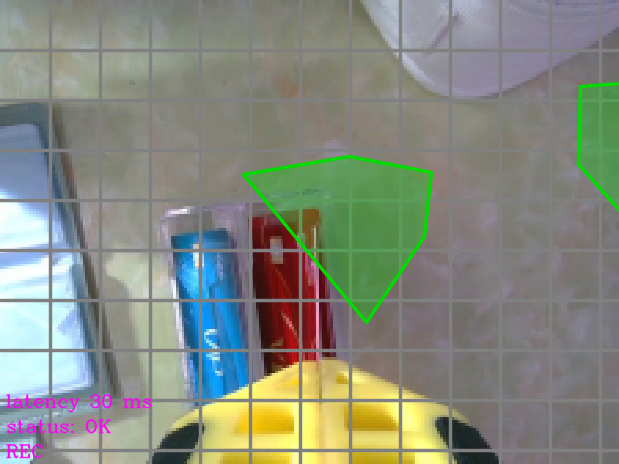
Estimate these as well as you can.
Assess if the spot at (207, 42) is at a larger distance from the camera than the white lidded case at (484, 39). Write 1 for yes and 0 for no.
1
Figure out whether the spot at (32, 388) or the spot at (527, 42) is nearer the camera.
The spot at (527, 42).
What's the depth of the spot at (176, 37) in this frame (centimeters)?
19.5 cm.
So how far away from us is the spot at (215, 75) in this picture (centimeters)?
19.7 cm.
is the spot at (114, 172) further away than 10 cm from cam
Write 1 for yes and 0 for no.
1
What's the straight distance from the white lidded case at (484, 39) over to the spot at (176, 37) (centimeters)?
14.9 cm.
